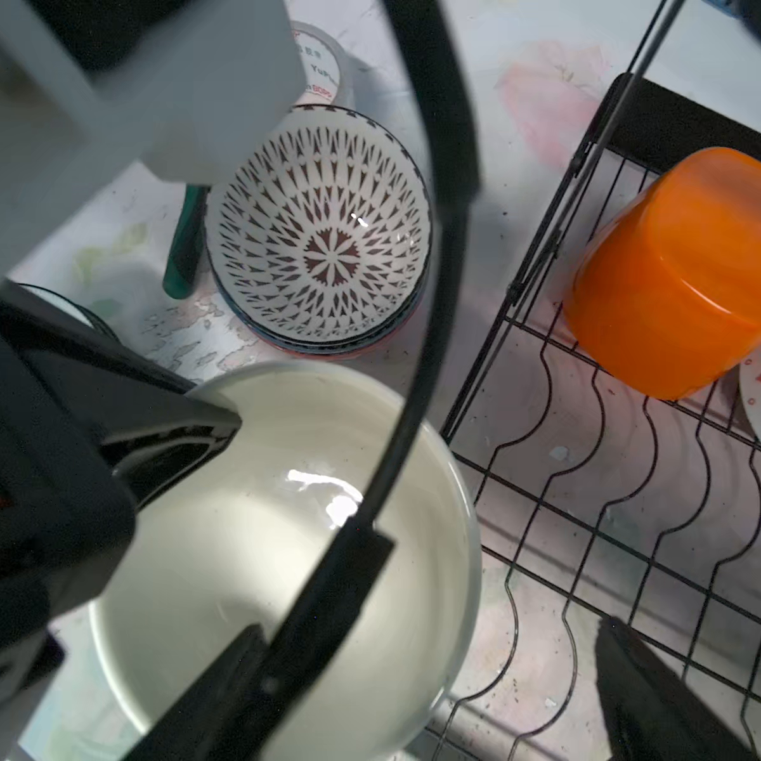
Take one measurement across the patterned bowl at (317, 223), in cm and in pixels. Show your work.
Physical size ≈ 11.7 cm
Edges: (244, 321), (408, 154)
Apparent size = sqrt((408 - 244)^2 + (321 - 154)^2) = 234 px
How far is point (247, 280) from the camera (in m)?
0.23
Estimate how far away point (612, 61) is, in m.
0.36
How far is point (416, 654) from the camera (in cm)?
14.4
